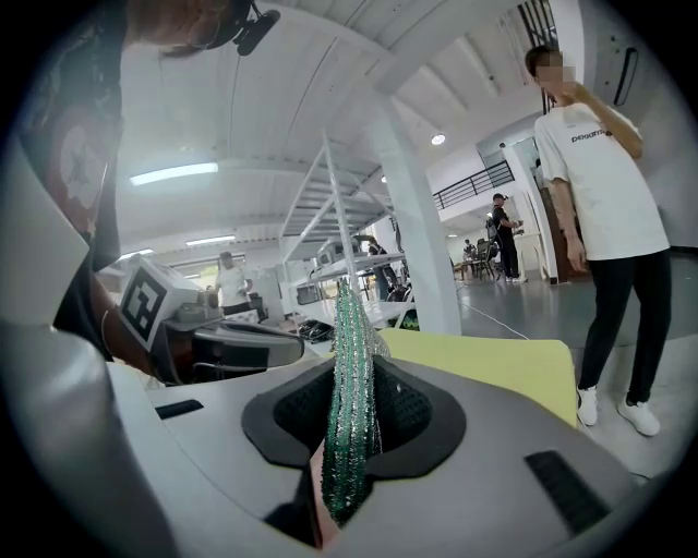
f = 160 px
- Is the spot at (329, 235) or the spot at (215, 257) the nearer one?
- the spot at (329, 235)
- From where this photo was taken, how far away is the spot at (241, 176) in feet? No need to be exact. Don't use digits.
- seven feet
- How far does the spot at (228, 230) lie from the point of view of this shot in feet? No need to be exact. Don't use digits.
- twelve feet
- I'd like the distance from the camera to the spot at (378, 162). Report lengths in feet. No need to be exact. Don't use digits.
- four feet
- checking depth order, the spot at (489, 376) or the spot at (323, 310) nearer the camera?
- the spot at (489, 376)
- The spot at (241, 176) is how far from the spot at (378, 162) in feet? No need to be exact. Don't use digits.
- eight feet
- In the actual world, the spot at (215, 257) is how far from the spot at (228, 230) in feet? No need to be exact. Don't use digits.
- five feet
